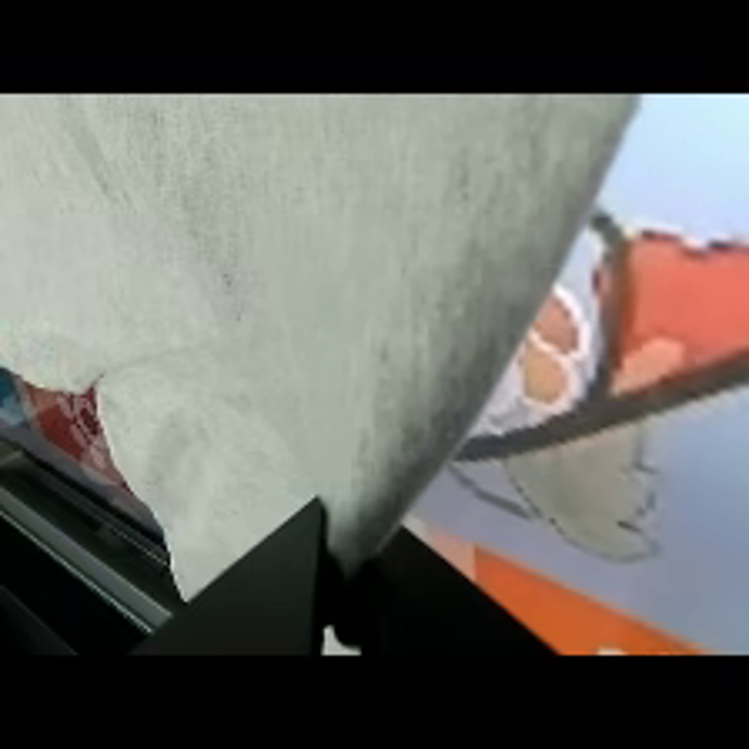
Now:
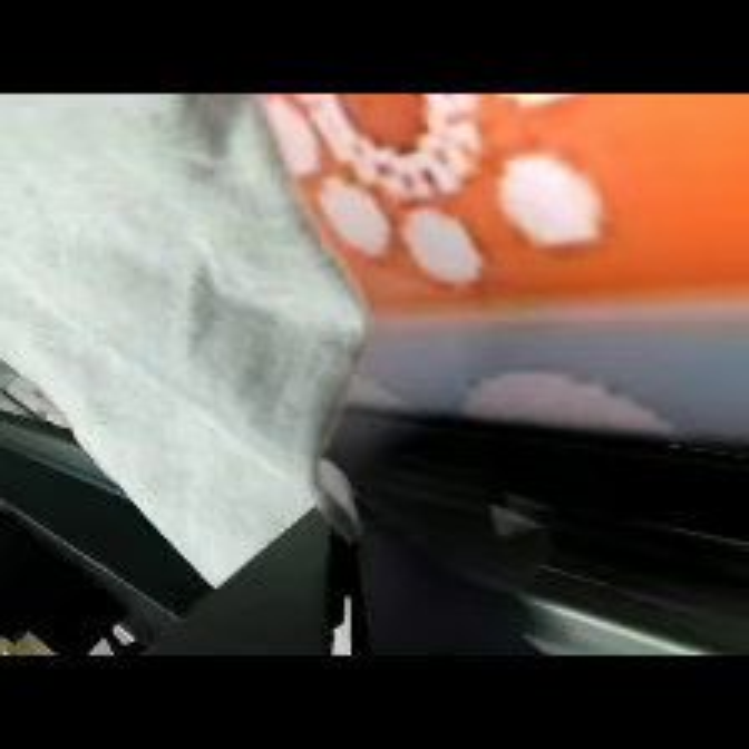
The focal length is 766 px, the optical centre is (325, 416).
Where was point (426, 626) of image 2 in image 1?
on the gripper
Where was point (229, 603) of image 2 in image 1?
on the gripper
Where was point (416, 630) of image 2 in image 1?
on the gripper
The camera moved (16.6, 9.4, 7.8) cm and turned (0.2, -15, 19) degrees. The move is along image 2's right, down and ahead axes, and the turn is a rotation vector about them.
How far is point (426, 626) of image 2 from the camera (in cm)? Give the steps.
Match in image 1: it moves with the camera, so can't triangulate
Depth ~ 10.6 cm
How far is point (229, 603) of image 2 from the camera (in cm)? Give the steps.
Match in image 1: it moves with the camera, so can't triangulate
Depth ~ 11.2 cm
